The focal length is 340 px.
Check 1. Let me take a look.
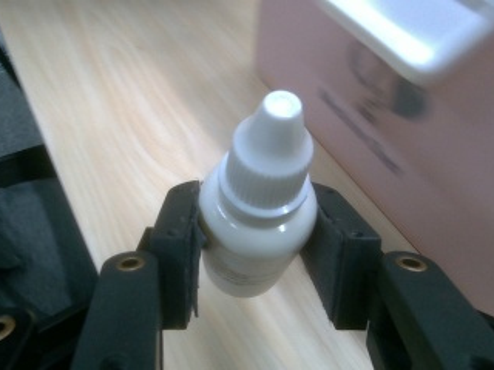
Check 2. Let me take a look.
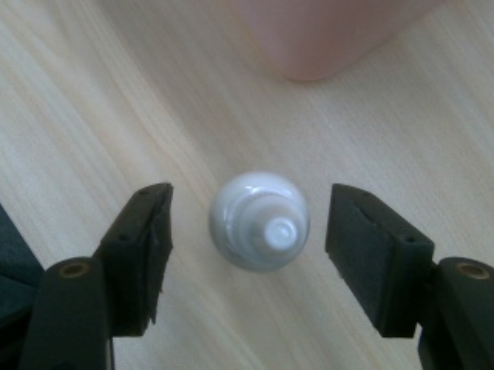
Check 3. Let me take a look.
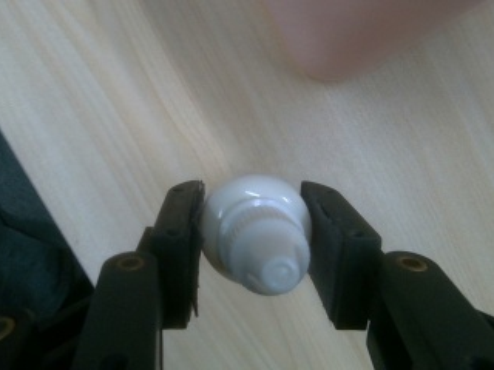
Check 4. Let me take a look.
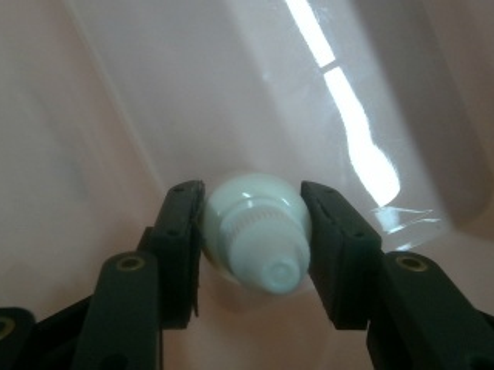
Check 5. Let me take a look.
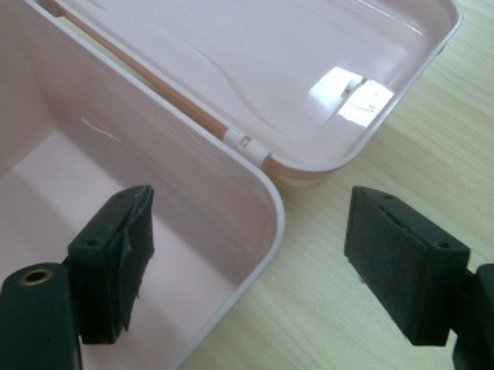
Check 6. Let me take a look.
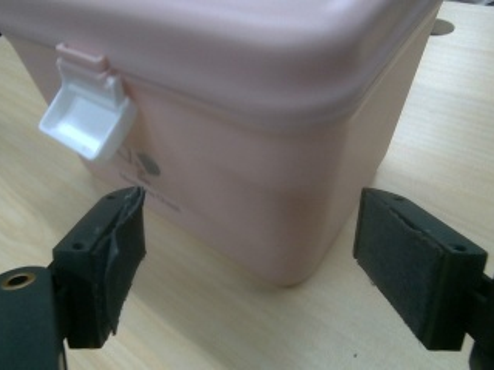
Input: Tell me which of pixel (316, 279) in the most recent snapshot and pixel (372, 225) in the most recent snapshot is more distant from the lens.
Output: Pixel (316, 279) in the most recent snapshot
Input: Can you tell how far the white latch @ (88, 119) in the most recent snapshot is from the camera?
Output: ~15.0 centimetres
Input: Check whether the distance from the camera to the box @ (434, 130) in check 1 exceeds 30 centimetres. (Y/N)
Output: N
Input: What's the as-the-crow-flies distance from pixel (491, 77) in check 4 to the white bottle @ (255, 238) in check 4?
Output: ~13.0 centimetres
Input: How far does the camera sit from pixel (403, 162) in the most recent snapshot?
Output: ~26.8 centimetres
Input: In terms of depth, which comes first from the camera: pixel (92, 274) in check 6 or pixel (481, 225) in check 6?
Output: Pixel (92, 274) in check 6
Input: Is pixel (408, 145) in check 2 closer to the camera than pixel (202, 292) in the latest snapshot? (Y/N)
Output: Y
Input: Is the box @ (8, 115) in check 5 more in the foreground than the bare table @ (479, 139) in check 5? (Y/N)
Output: Y
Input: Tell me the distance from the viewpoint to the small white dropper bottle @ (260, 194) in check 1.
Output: ~7.2 centimetres
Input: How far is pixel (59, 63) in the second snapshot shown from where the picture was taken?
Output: ~14.4 centimetres
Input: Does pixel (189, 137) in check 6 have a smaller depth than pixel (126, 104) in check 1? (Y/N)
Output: Y
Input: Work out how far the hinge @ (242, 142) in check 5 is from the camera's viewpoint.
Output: ~15.8 centimetres
